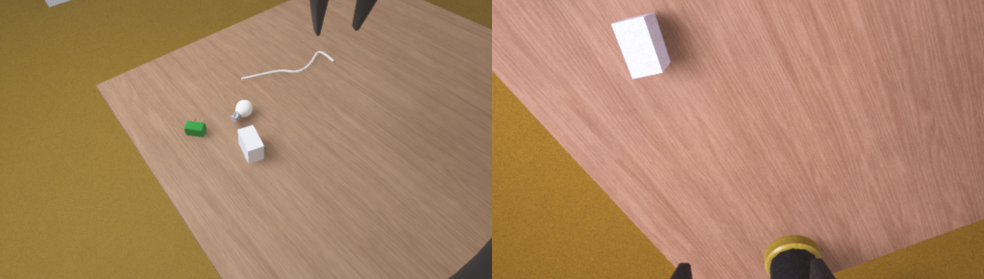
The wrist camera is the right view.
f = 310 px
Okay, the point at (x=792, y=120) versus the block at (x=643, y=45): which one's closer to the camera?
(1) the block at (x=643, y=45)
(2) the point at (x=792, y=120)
1
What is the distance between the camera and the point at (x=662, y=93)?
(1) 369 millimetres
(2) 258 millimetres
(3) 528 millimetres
1
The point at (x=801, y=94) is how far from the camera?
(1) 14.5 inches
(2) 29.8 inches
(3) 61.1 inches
1
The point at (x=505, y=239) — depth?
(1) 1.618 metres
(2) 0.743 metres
1
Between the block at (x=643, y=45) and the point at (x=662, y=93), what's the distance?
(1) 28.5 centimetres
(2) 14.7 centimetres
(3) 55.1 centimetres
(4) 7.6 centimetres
4
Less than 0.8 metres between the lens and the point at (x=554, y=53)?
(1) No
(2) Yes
2
